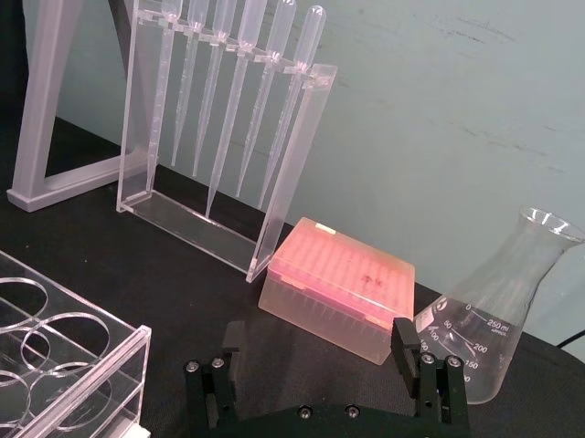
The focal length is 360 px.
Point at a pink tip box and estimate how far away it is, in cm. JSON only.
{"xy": [332, 285], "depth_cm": 26.3}
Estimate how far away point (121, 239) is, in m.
0.32
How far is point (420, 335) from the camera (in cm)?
28.0
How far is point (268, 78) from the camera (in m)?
0.27
